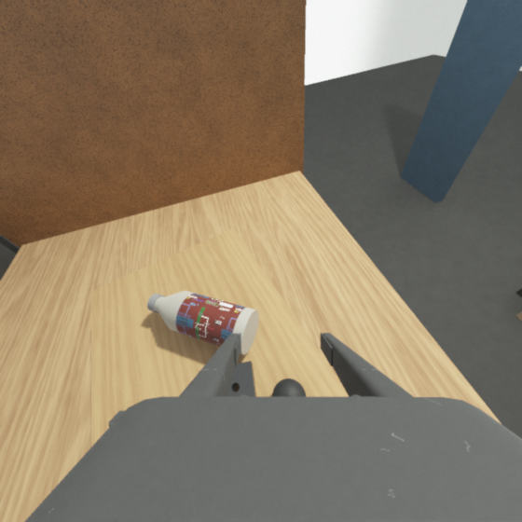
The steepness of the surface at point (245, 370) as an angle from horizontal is 0°.
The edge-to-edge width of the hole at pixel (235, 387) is 1 cm.
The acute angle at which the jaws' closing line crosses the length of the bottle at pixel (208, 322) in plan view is 20°.
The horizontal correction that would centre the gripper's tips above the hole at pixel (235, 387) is 7 cm.
